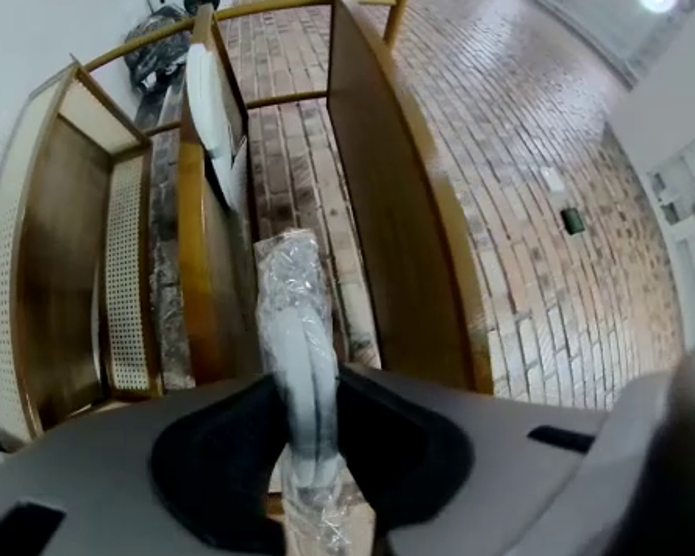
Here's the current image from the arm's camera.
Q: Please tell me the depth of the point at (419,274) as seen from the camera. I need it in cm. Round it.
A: roughly 25 cm
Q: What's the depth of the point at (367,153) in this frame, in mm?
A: roughly 317 mm
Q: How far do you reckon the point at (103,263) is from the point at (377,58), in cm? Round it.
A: roughly 65 cm
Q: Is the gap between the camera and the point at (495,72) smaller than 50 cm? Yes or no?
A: no
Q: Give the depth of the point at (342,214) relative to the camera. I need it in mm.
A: roughly 542 mm
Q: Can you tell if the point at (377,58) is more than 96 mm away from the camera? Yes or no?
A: yes
